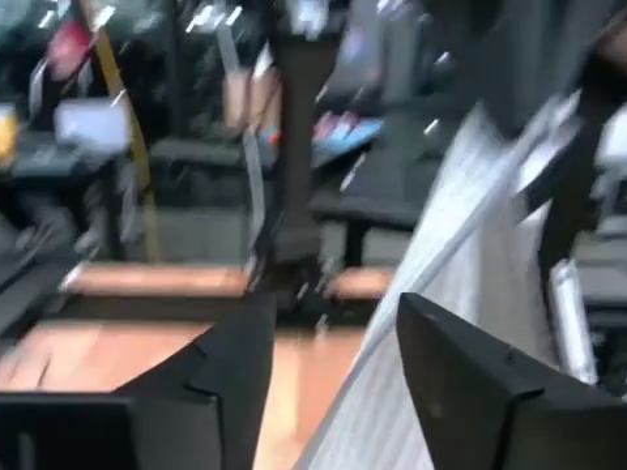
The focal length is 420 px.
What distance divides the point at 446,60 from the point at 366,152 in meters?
1.089

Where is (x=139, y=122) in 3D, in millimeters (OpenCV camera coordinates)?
(-970, -628, 2323)

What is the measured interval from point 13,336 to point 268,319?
24.63 inches

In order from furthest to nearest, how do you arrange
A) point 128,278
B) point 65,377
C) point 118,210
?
point 118,210 > point 128,278 > point 65,377

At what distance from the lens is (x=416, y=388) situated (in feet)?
0.304

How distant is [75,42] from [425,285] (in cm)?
271.2

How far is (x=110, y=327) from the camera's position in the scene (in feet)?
1.941

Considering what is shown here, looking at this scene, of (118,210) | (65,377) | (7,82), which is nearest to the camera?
(65,377)

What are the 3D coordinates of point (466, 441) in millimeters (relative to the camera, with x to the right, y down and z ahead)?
(26, 35, 72)

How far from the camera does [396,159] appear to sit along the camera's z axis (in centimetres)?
117.2

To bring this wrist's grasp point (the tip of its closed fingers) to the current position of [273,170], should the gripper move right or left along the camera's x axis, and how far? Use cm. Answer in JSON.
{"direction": "left", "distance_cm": 5.5}

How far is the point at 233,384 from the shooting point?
0.197 ft

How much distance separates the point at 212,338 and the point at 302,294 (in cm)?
53.8

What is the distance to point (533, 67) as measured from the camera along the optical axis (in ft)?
0.417

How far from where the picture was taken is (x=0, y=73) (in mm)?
2397

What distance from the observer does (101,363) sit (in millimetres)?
522

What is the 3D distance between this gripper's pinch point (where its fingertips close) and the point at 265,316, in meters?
0.028

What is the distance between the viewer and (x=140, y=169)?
2294mm

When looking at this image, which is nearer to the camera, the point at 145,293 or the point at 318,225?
the point at 318,225

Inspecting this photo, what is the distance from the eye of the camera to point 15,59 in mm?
2370

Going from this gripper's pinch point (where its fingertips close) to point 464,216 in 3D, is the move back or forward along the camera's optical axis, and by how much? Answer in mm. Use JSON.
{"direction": "forward", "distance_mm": 20}

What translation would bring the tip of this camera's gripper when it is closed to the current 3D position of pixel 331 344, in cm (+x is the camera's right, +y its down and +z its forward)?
(1.7, 12.6, 45.8)

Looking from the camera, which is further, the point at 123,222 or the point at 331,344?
the point at 123,222

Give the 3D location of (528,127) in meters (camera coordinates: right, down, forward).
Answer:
(0.062, -0.031, 0.124)

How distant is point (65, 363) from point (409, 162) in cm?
92.4

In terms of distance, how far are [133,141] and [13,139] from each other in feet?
1.754

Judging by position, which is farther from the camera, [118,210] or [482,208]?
[118,210]
